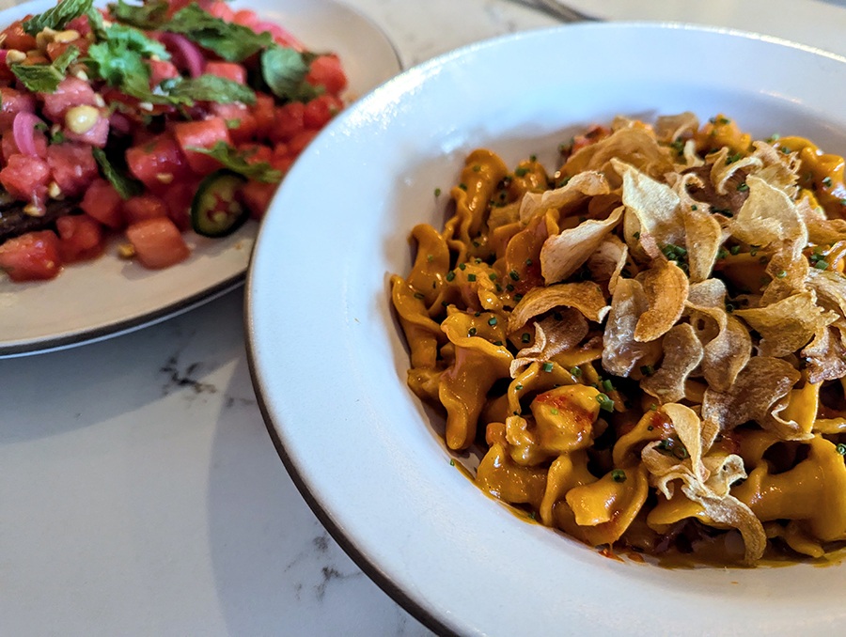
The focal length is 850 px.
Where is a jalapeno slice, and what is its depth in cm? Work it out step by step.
Location: (218, 204)
Edges: (208, 236), (230, 170)
Apparent span = sqrt((230 - 208)^2 + (236 - 170)^2) = 70 px
Real span: about 2.7 cm
Depth = focal length * real span / apparent span = 850 * 2.7 / 70 = 32.8 cm
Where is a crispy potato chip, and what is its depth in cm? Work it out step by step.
Location: (705, 476)
Edges: (662, 407), (761, 553)
Apparent span = sqrt((761 - 662)^2 + (553 - 407)^2) = 176 px
Real span: about 5.1 cm
Depth = focal length * real span / apparent span = 850 * 5.1 / 176 = 24.6 cm
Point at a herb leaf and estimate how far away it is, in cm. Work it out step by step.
Location: (241, 163)
Edges: (189, 147), (280, 178)
Apparent span = sqrt((280 - 189)^2 + (178 - 147)^2) = 96 px
Real span: about 3.8 cm
Depth = focal length * real span / apparent span = 850 * 3.8 / 96 = 33.6 cm
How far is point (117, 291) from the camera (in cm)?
31.1
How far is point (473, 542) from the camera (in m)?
0.226
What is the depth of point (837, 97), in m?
0.344
